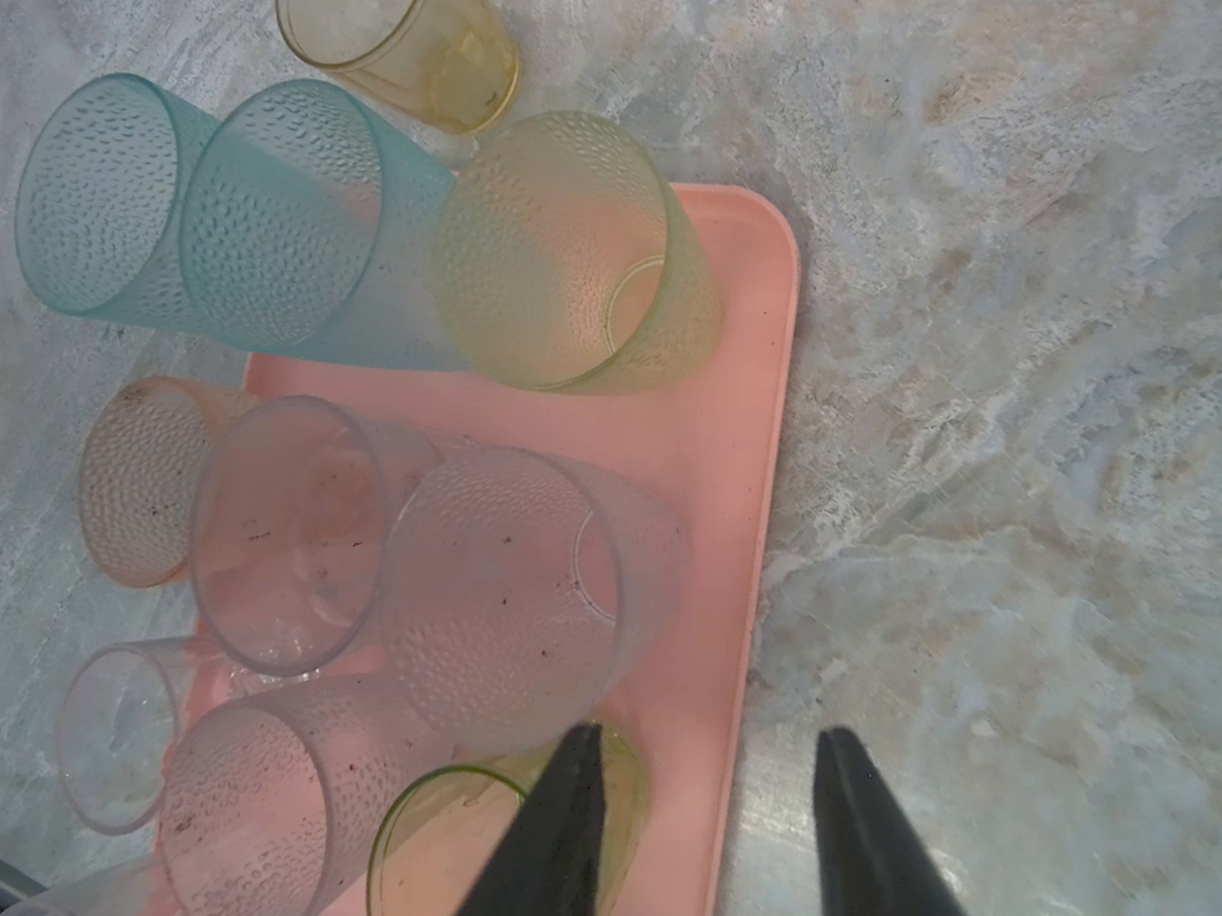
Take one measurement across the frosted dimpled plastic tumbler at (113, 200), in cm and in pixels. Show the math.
True size: about 8.0 cm
Opposite edges: (107, 319), (121, 74)
Size in pixels = sqrt((121 - 107)^2 + (319 - 74)^2) = 245 px
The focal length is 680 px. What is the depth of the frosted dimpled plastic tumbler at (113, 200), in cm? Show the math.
Depth = focal length * true size / size in pixels = 680 * 8.0 / 245 = 22.2 cm
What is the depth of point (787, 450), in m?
0.271
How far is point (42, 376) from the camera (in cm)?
40.4
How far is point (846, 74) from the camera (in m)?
0.283
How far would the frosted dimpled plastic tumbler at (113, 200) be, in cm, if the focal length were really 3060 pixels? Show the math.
Depth = focal length * true size / size in pixels = 3060 * 8.0 / 245 = 99.9 cm
